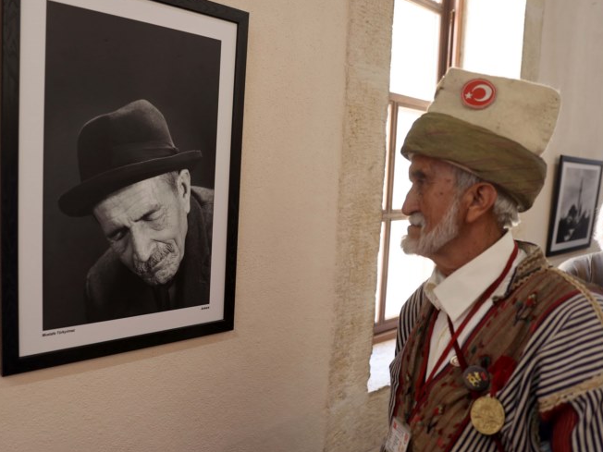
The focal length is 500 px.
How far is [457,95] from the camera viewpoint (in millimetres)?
1321

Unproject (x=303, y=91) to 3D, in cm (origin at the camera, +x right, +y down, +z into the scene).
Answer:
(1, -52, 197)

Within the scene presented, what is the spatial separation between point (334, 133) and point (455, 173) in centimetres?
88

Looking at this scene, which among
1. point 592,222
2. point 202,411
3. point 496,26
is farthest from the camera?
point 592,222

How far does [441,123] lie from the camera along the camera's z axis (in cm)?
129

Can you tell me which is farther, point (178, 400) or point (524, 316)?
point (178, 400)

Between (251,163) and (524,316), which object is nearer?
(524,316)

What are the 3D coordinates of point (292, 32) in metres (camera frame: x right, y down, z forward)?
(-0.03, -0.72, 1.90)

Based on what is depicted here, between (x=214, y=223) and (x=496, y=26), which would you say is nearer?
(x=214, y=223)

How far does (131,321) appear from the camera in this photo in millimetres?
1518

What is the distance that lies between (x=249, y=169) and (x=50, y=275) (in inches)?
30.3

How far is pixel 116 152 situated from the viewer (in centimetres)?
141

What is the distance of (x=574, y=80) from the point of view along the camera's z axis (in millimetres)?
3936

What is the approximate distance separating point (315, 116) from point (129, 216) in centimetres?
90

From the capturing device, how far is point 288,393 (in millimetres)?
2083

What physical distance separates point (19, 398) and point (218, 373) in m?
0.68

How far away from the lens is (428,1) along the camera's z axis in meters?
3.24

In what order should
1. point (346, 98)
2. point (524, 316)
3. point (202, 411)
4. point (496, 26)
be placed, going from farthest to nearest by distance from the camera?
point (496, 26) > point (346, 98) > point (202, 411) > point (524, 316)

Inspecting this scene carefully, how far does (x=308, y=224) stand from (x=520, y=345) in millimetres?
1081

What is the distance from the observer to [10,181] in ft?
4.00

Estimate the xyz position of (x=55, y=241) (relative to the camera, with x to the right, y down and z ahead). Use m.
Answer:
(-0.66, 0.04, 1.32)

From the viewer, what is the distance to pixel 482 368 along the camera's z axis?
1139 mm

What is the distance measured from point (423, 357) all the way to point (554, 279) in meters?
0.39
